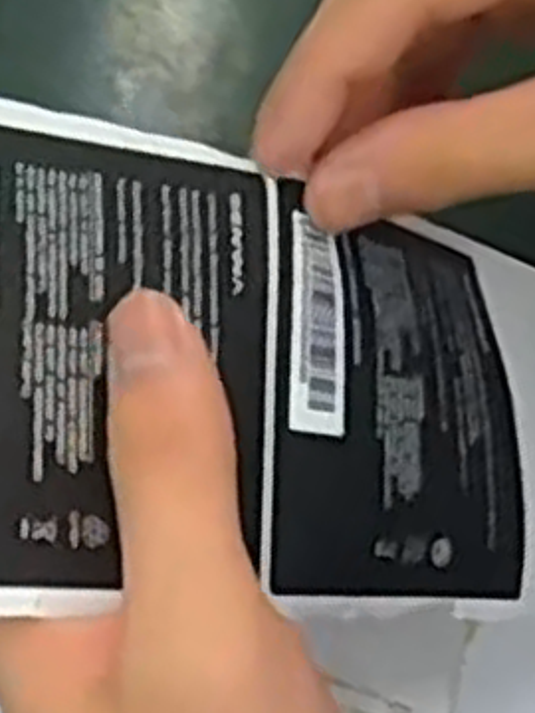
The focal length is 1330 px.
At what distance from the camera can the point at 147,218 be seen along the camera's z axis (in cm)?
24.5

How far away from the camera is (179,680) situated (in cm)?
20.1

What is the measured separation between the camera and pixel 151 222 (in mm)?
245

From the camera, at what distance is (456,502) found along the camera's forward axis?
293 mm

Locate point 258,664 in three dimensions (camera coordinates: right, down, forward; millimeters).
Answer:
(-2, 46, 207)

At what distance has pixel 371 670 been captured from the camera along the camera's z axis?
34.4 centimetres

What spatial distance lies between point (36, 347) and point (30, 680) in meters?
0.054

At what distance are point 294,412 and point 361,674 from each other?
0.109 metres

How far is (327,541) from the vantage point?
0.264m

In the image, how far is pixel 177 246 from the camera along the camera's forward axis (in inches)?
9.72

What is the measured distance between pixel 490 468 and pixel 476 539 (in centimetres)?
1.6

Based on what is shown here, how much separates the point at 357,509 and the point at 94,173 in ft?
0.282

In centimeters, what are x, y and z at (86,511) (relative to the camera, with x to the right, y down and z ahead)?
(-3.0, 2.6, 22.5)

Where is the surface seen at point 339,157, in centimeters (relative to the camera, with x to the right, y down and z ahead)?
(1.4, -4.0, 26.5)

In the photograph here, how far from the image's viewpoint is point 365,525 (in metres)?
0.272

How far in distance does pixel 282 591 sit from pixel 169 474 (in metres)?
0.050

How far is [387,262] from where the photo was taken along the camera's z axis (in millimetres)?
290

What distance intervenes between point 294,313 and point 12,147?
0.065 m
